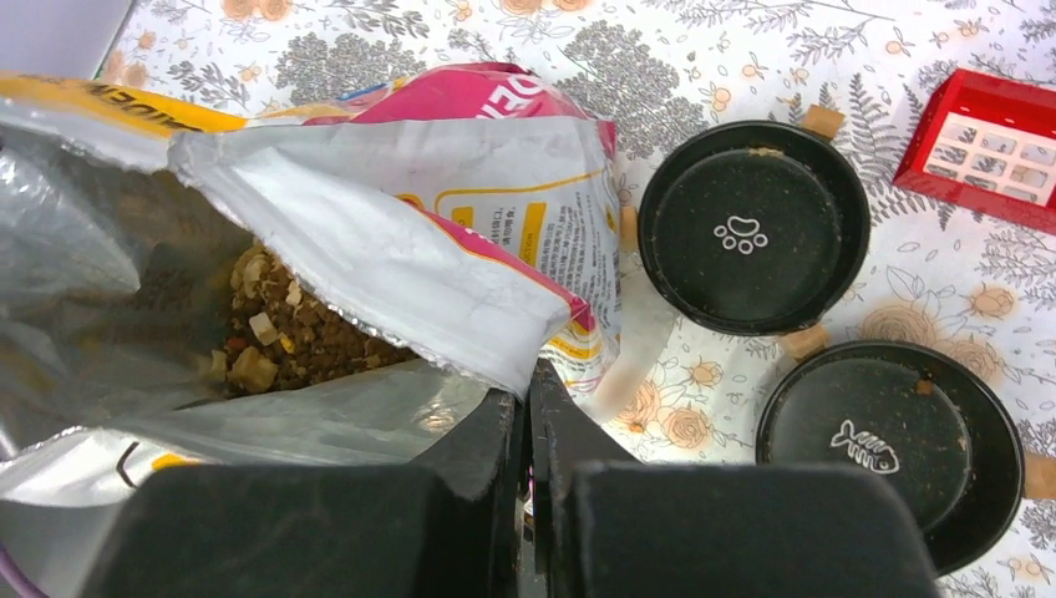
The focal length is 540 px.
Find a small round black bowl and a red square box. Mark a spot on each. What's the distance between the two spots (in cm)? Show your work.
Small round black bowl: pixel (754, 214), depth ≈ 34.0 cm
Red square box: pixel (980, 152), depth ≈ 32.4 cm
Gap across the image ≈ 13.7 cm
Depth gap = 34.0 - 32.4 = 1.6 cm
Straight-line distance = √(gap across the image² + depth gap²) = √(13.7² + 1.6²) = 13.8 cm
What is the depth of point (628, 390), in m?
0.377
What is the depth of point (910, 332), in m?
0.333
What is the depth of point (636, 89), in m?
0.392
